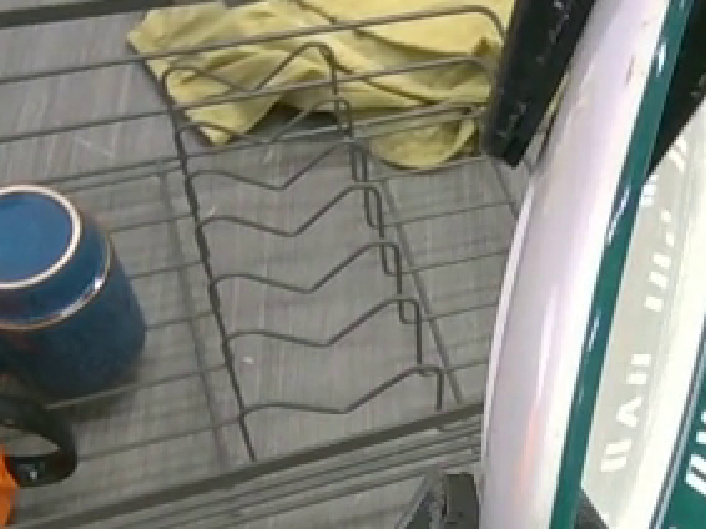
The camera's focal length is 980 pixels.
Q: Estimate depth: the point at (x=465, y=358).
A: 48 centimeters
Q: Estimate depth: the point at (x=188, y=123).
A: 57 centimeters
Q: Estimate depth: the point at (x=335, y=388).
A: 48 centimeters
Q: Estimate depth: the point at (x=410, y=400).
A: 47 centimeters
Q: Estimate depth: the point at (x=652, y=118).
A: 10 centimeters
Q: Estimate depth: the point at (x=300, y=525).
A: 44 centimeters
